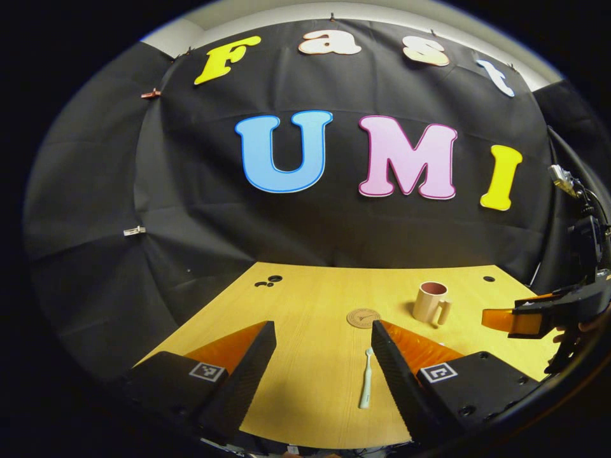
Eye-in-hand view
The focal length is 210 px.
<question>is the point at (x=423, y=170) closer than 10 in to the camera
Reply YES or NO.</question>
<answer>NO.</answer>
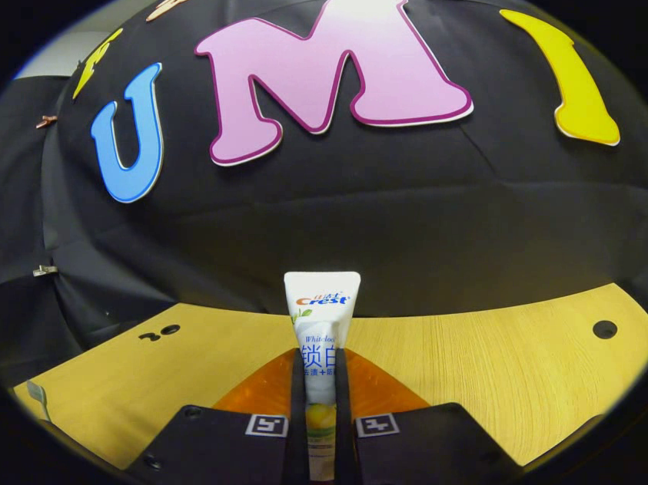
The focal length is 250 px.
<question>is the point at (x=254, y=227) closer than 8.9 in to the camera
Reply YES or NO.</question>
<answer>NO.</answer>
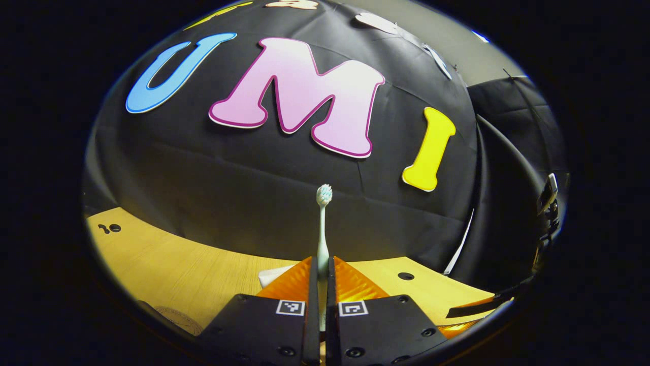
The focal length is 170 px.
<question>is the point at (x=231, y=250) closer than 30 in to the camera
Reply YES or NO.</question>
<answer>YES.</answer>
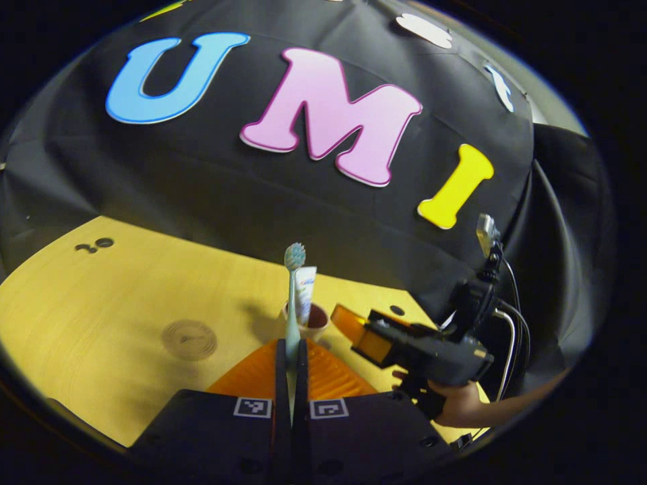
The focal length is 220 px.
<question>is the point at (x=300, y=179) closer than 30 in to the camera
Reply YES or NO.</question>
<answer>YES.</answer>
